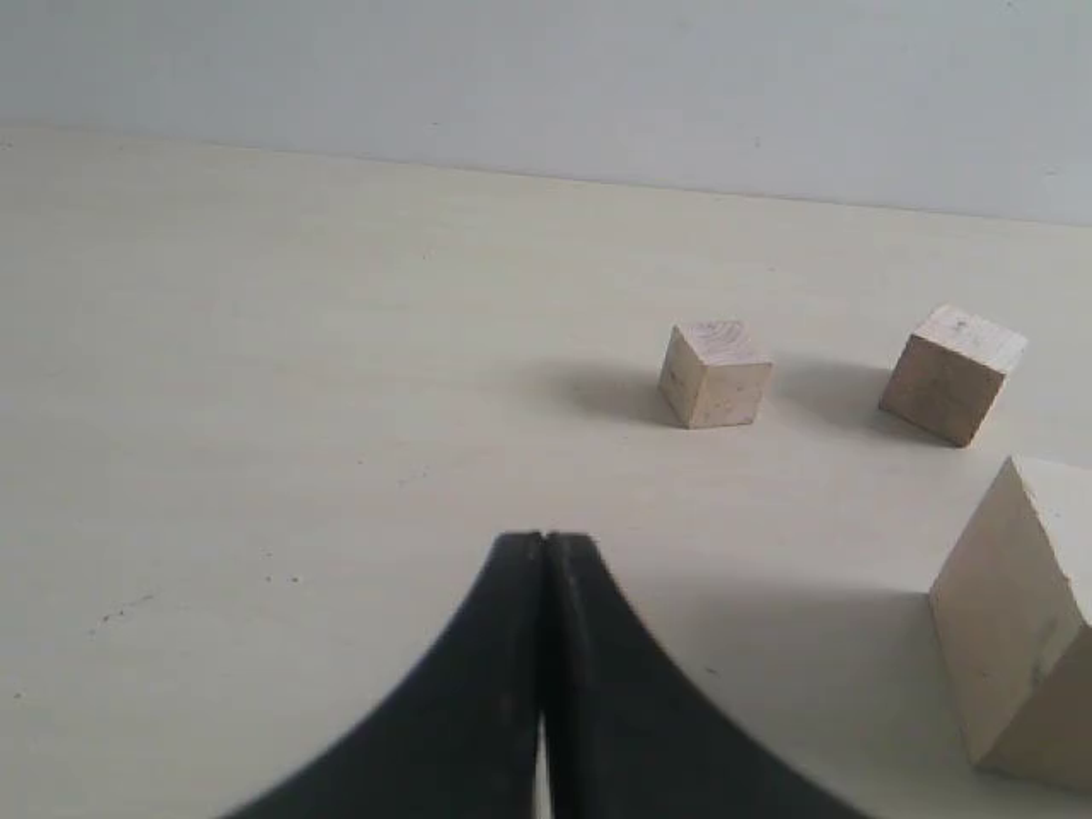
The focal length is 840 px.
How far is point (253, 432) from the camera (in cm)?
38.7
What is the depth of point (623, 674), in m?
0.08
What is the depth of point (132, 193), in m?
0.56
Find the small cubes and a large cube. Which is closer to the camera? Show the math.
Small cubes: at (715, 376), depth ~ 41.1 cm
Large cube: at (1022, 623), depth ~ 28.0 cm
Depths: 28.0 < 41.1
Closer: large cube
